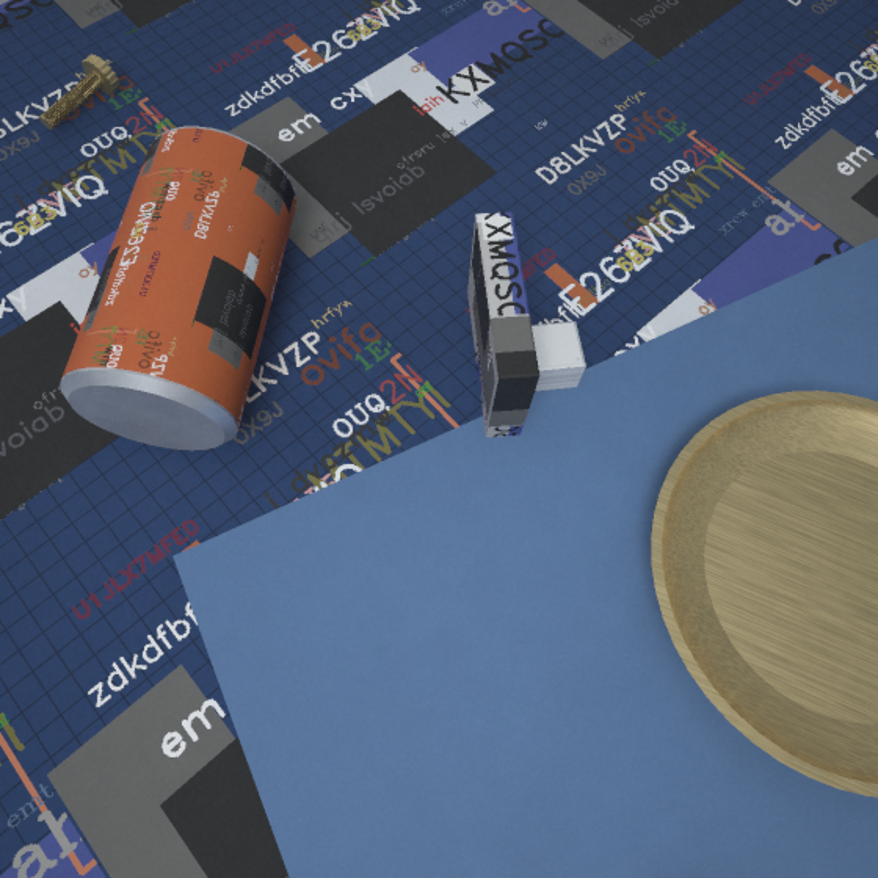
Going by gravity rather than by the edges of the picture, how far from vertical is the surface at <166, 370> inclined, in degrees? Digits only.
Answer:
63
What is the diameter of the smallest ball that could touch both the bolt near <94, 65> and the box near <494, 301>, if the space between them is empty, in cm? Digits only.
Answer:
22.3
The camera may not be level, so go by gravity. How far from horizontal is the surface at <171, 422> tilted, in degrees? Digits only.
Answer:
90
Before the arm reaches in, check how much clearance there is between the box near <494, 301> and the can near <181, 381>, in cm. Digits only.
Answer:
8.2
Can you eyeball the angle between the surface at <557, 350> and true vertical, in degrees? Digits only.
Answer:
90
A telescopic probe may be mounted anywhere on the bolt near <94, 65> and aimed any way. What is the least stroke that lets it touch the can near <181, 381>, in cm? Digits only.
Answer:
8.8
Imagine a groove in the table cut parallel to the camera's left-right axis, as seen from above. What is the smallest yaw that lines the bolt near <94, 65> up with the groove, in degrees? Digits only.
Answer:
58
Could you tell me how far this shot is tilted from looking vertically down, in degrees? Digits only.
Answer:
23
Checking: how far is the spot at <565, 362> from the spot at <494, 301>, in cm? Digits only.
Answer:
4.8
